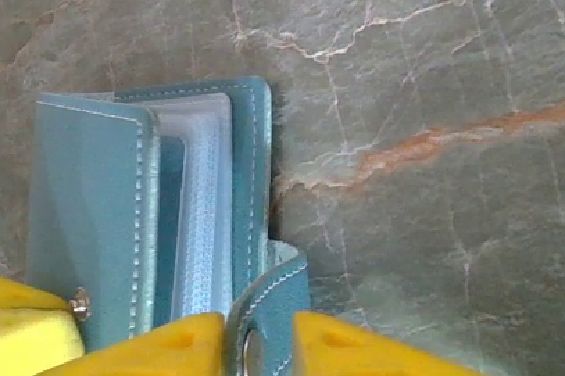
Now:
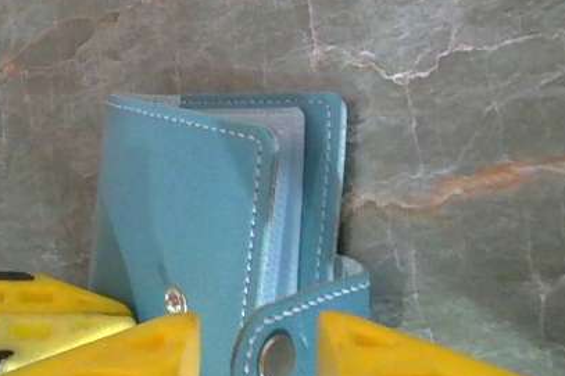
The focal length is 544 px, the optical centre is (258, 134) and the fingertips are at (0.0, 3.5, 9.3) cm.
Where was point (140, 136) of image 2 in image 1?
[67, 133]
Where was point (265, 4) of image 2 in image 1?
out of view
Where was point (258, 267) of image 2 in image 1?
[192, 256]
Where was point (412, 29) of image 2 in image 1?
[329, 6]
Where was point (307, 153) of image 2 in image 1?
[235, 138]
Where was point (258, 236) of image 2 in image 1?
[187, 225]
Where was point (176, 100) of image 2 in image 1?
[111, 96]
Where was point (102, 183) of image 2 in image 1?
[34, 185]
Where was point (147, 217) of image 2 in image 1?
[80, 214]
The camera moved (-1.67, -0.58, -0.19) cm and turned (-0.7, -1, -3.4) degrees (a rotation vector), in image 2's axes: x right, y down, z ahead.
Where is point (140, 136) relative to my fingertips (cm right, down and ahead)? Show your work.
Match in image 1: (67, 133)
Lens distortion: small
With the camera's turn undone = (67, 133) rotated by (0.7, 1, 3.4) degrees = (78, 115)
Shift in x = 78 − 140 = -62 px
Pixels from centre = 78 − 258 = -180 px
Depth = (focal length × move right − pixels from centre × move ahead) / shift = (544 × (-1.67) − (-180) × (-0.19)) / (-62) = (-908.48 − 34.2) / (-62) = -942.68 / (-62) = 15.2 cm
Right of the camera = (x − centre x) × depth / focal length = (140 − 258) × 15.2 / 544 = -3.3 cm
Down from the camera = (y − centre y) × depth / focal length = (136 − 134) × 15.2 / 544 = 0.1 cm
Offset = (right, down, depth) − fingertips = (-3.3, 0.1, 15.2) − (0.0, 3.5, 9.3) = (-3.3, -3.4, 5.9) cm
Between the fingers? no
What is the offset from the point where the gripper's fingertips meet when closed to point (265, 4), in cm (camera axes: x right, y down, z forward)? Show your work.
Match in image 1: out of view, so can't triangulate
Depth by eye ≈ 16.0 cm
Right of the camera = (x − centre x) × depth / focal length = (265 − 258) × 16.0 / 544 = 0.2 cm
Down from the camera = (y − centre y) × depth / focal length = (4 − 134) × 16.0 / 544 = -3.8 cm
Offset = (right, down, depth) − fingertips = (0.2, -3.8, 16.0) − (0.0, 3.5, 9.3) = (0.2, -7.3, 6.7) cm
Between the fingers? no
